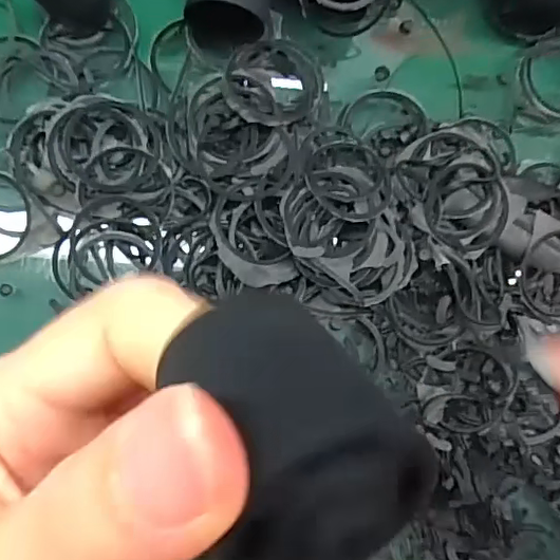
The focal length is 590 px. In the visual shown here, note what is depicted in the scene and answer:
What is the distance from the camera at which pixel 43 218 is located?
0.717 feet

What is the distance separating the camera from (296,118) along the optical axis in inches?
9.18

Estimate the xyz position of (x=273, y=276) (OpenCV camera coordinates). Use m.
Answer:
(-0.003, -0.001, 0.221)

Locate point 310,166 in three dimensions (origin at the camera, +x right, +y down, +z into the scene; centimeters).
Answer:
(1.1, -4.3, 22.5)

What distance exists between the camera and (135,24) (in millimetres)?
233

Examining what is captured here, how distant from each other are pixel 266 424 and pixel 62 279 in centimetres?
9.7

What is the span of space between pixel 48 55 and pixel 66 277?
0.281ft

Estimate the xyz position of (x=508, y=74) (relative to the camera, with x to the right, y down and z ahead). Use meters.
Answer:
(0.094, -0.084, 0.252)

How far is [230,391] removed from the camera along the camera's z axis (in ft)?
0.753

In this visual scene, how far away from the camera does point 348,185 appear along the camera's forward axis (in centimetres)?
22.8

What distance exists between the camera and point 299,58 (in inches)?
9.48

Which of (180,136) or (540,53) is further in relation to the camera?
(540,53)

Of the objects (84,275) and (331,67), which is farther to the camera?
(331,67)

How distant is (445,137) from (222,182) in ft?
0.300

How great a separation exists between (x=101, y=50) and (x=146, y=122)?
3.6cm

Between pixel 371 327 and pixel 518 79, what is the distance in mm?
120

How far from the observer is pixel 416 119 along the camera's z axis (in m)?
0.242

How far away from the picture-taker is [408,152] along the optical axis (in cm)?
23.9

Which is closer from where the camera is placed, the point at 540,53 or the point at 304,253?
the point at 304,253

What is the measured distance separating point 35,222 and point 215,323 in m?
0.077

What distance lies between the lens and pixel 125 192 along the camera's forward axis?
0.724 ft
